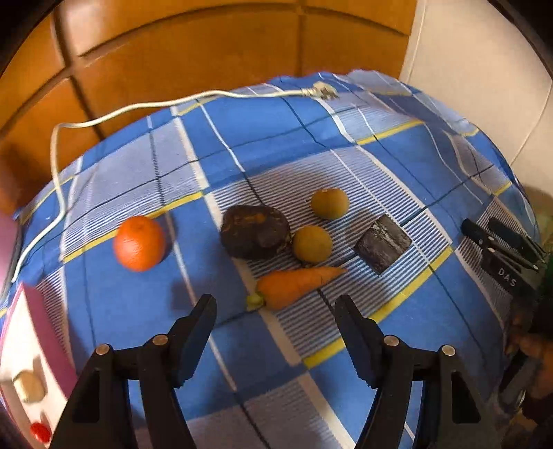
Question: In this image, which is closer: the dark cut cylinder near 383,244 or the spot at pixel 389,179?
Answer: dark cut cylinder near 383,244

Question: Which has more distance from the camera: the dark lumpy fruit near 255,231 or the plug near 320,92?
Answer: plug

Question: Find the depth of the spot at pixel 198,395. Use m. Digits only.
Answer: 0.097

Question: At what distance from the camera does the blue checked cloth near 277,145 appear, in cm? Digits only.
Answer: 20.6

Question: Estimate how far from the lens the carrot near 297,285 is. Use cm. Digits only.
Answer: 12.1

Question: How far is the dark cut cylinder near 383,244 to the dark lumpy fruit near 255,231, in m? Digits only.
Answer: 0.079

